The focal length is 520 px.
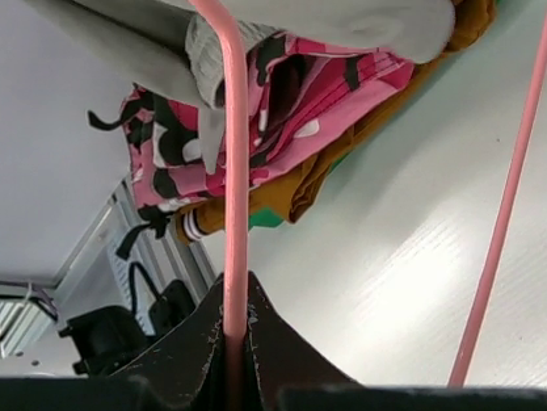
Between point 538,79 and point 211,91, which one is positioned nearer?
point 211,91

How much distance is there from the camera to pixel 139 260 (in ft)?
2.25

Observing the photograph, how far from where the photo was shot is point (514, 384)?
360mm

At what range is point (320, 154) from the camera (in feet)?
1.30

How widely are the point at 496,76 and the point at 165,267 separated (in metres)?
0.43

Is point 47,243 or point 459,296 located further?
point 47,243

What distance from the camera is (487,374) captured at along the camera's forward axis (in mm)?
373

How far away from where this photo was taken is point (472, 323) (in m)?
0.39

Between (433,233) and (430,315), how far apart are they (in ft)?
0.21

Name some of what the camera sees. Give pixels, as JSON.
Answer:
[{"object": "thin pink wire hanger", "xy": [234, 154]}]

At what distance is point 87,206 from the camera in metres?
0.76

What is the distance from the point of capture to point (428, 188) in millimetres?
429

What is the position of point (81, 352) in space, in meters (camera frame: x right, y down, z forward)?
(-0.175, 0.134, 0.459)

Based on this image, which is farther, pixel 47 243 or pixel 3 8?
pixel 47 243

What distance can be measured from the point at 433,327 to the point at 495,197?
110mm

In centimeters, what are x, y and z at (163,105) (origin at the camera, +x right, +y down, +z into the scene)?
(-10.6, -9.6, 49.0)

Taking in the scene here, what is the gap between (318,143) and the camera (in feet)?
1.22

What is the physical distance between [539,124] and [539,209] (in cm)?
6.3
